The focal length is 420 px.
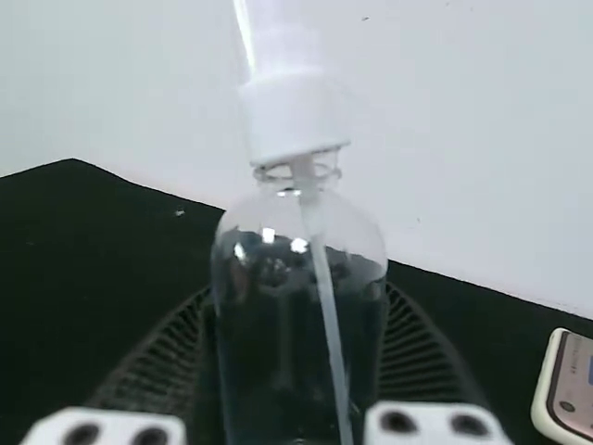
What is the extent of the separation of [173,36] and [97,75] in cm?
9.6

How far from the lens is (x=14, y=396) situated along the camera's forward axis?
0.150 metres

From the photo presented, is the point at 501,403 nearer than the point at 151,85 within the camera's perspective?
Yes

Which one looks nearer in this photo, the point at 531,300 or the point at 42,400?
the point at 42,400

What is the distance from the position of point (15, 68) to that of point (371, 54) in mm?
369

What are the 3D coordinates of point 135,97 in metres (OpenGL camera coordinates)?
(-0.135, 0.103, -0.367)

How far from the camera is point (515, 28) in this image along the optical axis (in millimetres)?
229

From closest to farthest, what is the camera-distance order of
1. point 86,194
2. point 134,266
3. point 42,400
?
point 42,400 < point 134,266 < point 86,194

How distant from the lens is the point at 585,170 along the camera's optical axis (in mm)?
233

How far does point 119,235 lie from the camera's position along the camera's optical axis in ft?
0.880

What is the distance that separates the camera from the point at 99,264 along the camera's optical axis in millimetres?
234

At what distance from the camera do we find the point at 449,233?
278mm

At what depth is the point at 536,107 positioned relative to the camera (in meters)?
0.236

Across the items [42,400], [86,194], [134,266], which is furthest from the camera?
[86,194]

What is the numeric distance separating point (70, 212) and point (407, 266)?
231 millimetres

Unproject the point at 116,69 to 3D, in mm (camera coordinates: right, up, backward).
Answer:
(-152, 127, -367)

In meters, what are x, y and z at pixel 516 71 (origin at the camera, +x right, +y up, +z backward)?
(0.125, 0.081, -0.235)

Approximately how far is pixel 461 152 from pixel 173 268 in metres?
0.188

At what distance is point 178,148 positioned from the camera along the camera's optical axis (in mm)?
363

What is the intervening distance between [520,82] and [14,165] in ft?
1.649

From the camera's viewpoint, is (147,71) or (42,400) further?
(147,71)

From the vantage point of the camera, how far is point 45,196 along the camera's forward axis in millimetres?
318

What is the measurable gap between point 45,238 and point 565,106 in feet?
1.011
